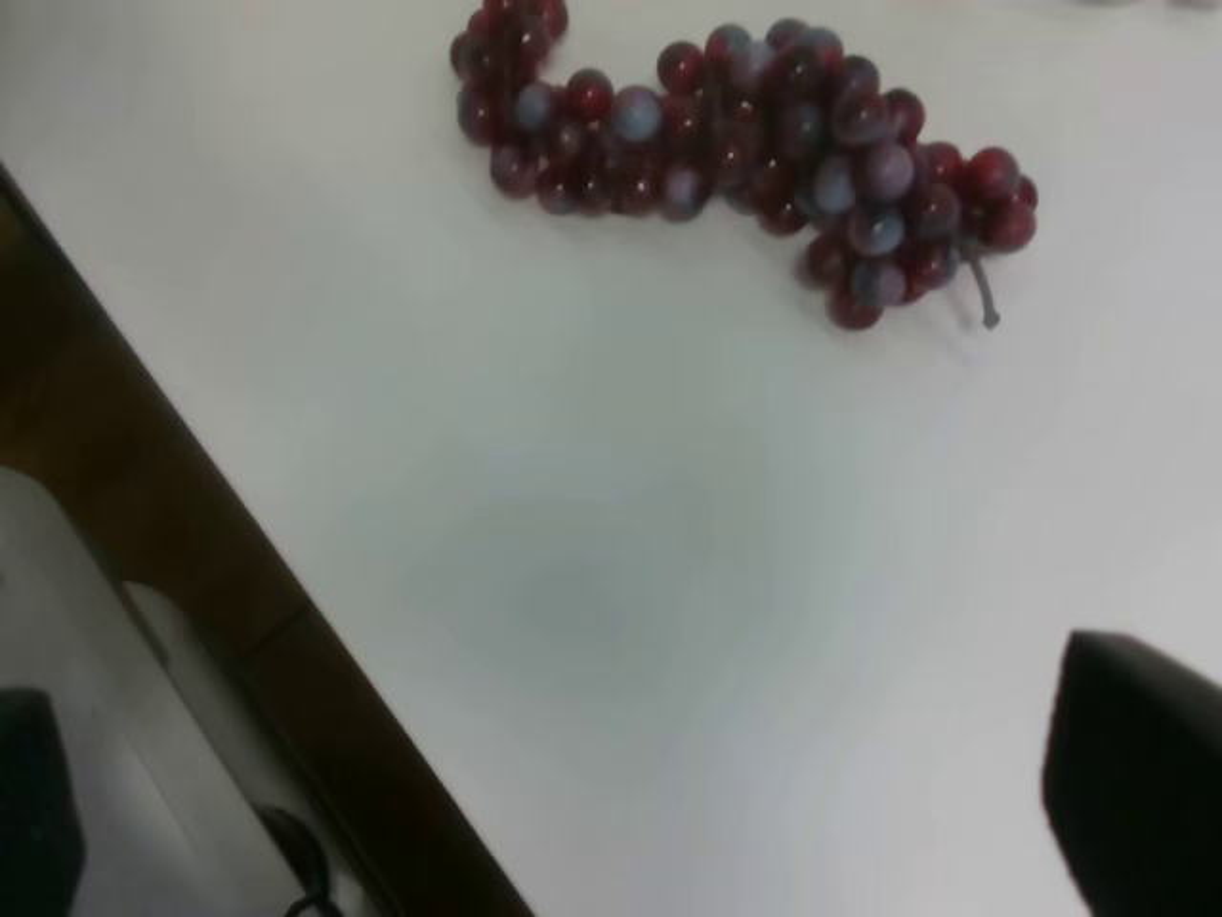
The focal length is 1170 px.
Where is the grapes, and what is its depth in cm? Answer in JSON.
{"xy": [764, 134], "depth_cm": 40.1}
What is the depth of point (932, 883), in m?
0.33
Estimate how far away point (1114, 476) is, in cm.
37.1
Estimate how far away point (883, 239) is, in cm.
36.2
